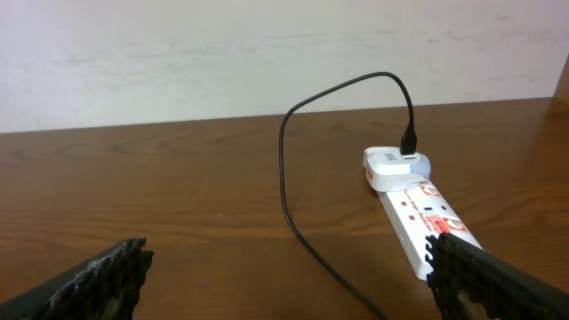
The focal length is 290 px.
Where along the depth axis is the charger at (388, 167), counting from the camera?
32.8 centimetres
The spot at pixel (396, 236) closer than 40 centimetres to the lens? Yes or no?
yes
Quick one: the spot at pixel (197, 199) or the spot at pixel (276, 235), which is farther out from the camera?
the spot at pixel (197, 199)
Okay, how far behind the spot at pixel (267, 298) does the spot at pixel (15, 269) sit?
5.9 centimetres
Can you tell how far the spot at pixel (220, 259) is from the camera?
30.3 centimetres
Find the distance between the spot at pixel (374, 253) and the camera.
28.9 centimetres
